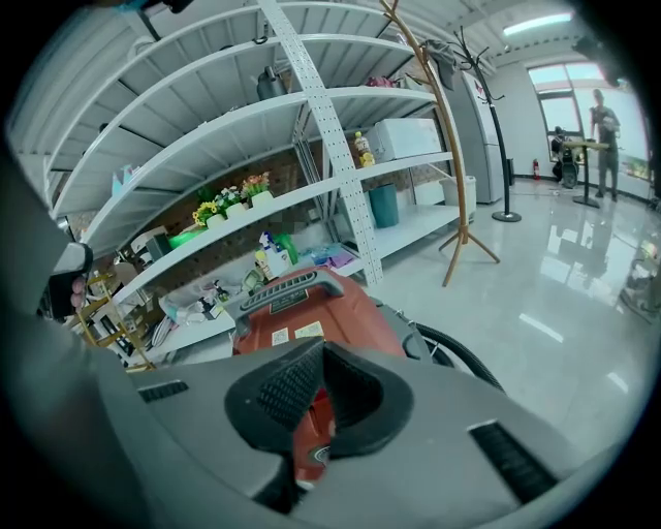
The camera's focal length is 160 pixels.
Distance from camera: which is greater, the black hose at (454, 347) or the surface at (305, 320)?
The black hose at (454, 347).
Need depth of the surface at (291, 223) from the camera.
Around 129.2 centimetres.
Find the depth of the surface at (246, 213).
Around 58.6 centimetres.
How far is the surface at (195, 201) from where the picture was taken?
Around 98.2 centimetres.
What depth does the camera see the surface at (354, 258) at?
Around 82.7 centimetres.
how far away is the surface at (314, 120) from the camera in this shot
Around 74.6 centimetres.
